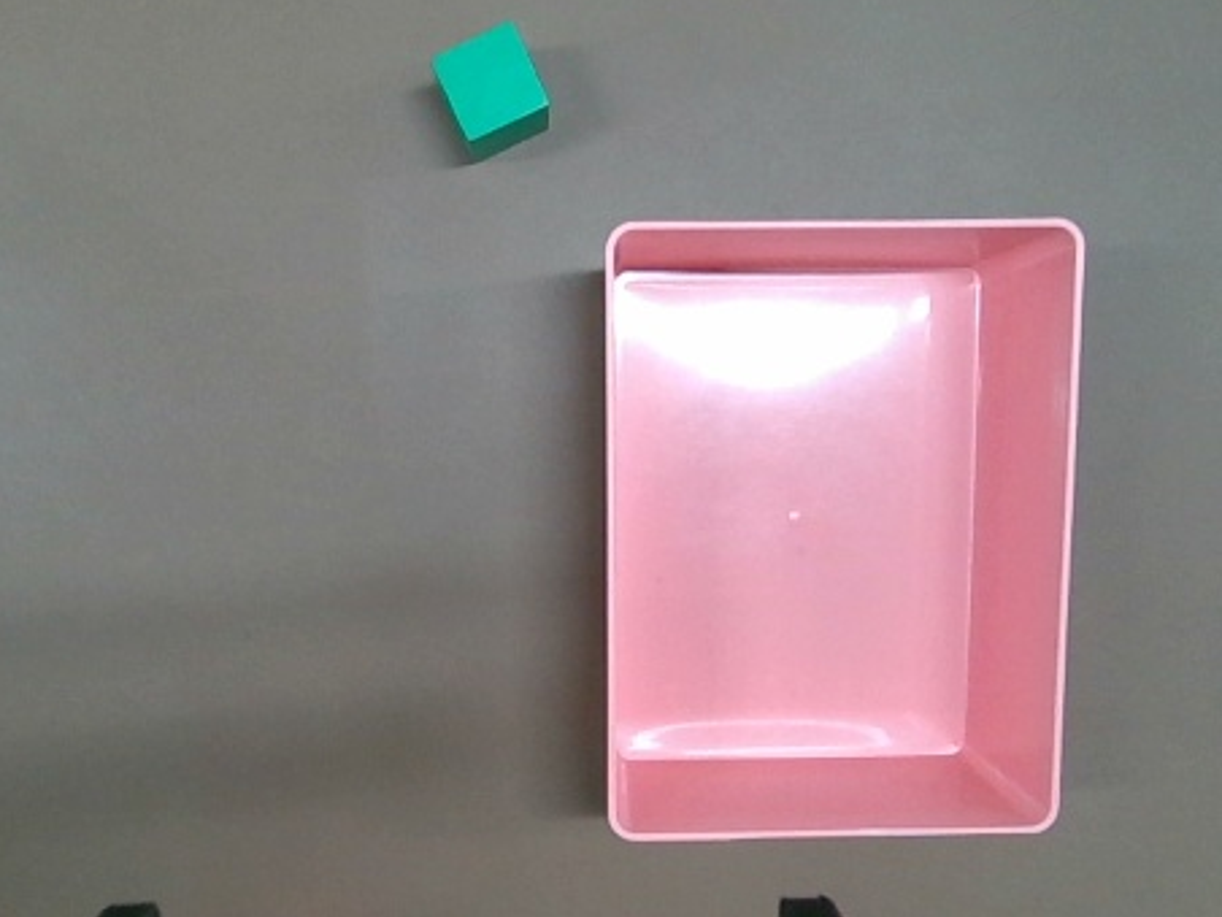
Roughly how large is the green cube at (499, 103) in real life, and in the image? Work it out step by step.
Actual size ≈ 5.7 cm
Edges: (471, 40), (516, 141)
Size in pixels = √((516 - 471)² + (141 - 40)²) = 111 px
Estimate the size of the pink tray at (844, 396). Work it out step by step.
Actual size ≈ 32.7 cm
Edges: (844, 224), (847, 832)
Size in pixels = √((847 - 844)² + (832 - 224)²) = 608 px
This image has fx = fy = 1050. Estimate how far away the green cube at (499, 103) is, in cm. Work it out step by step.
Depth = focal length · actual size / size in pixels = 1050 · 5.7 / 111 = 53.9 cm
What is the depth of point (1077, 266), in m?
0.527
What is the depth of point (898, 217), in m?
0.619
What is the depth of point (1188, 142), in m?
0.612
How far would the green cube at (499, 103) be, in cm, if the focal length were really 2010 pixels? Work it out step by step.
Depth = focal length · actual size / size in pixels = 2010 · 5.7 / 111 = 103.2 cm
